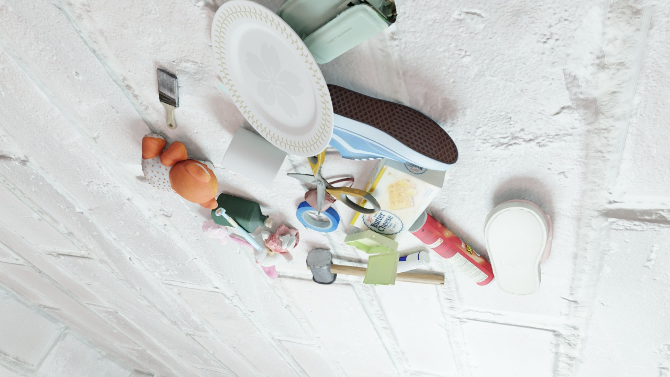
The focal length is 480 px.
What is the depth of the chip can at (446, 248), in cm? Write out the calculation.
Edge pixels: (416, 220), (492, 280)
Physical size across the line of sight ≈ 19.1 cm
Size in the image = √((492 - 416)² + (280 - 220)²) = 97 px
Distance from the camera = focal length · physical size / size in the image = 480 · 19.1 / 97 = 94.5 cm
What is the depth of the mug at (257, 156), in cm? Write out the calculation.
Edge pixels: (228, 145), (279, 170)
Physical size across the line of sight ≈ 10.4 cm
Size in the image = √((279 - 228)² + (170 - 145)²) = 57 px
Distance from the camera = focal length · physical size / size in the image = 480 · 10.4 / 57 = 87.6 cm
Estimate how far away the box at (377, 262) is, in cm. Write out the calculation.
Edge pixels: (345, 243), (397, 243)
Physical size across the line of sight ≈ 10.8 cm
Size in the image = 397 - 345 = 52 px
Distance from the camera = focal length · physical size / size in the image = 480 · 10.8 / 52 = 99.7 cm
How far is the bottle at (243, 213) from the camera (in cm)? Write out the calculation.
Edge pixels: (213, 209), (266, 223)
Physical size across the line of sight ≈ 12.2 cm
Size in the image = √((266 - 213)² + (223 - 209)²) = 55 px
Distance from the camera = focal length · physical size / size in the image = 480 · 12.2 / 55 = 106.5 cm
